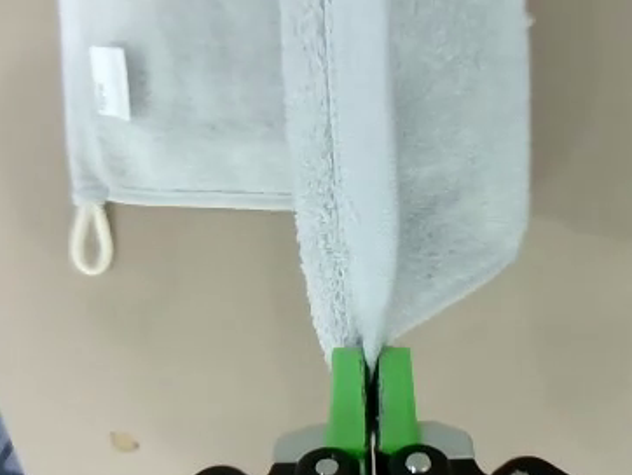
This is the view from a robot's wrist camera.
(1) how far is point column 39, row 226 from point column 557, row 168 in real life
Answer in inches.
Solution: Point column 557, row 168 and point column 39, row 226 sit about 9.9 in from each other.
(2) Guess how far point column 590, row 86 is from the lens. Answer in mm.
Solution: From where the picture was taken, point column 590, row 86 is about 220 mm away.
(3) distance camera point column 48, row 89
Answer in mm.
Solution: Along the camera's viewing axis, point column 48, row 89 is 279 mm out.
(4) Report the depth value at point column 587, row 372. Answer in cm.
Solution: Point column 587, row 372 is at a depth of 26.5 cm.
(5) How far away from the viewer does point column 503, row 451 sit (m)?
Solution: The range from the camera to point column 503, row 451 is 0.293 m.
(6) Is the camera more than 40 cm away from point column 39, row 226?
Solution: Nope.
